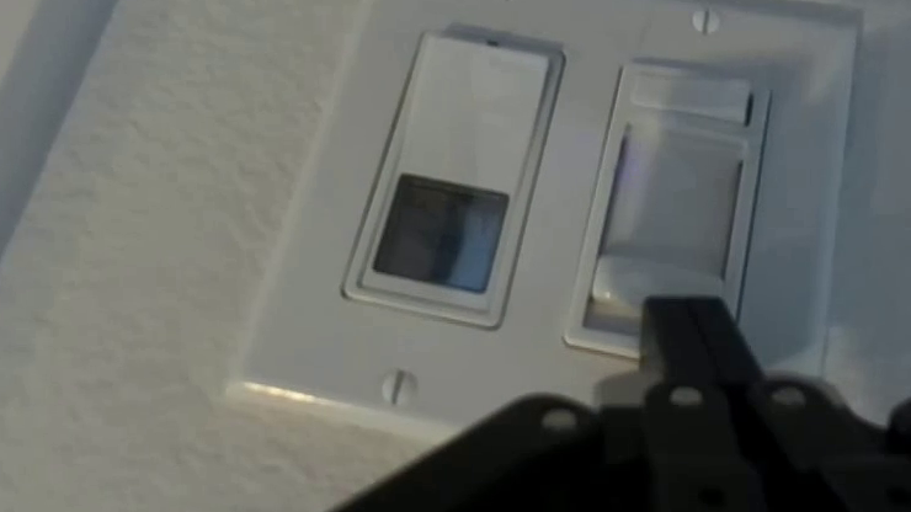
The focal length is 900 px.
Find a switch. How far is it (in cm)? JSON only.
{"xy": [683, 144], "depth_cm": 19.2}
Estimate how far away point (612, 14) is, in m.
0.20
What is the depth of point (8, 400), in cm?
18.1
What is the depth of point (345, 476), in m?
0.18
